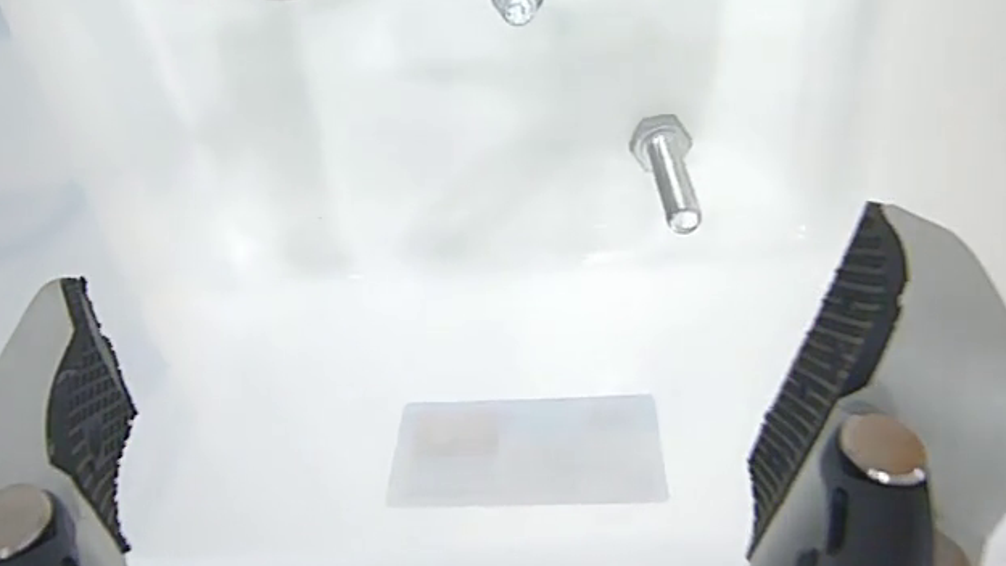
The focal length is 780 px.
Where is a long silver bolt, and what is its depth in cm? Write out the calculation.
Position in the image: (662, 142)
Endpoints: (647, 116), (699, 223)
Size in pixels = sqrt((699 - 647)^2 + (223 - 116)^2) = 119 px
Real size ≈ 3.0 cm
Depth = focal length * real size / size in pixels = 780 * 3.0 / 119 = 19.7 cm
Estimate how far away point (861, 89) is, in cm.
19.1
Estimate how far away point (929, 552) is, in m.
0.07
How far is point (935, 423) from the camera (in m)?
0.09
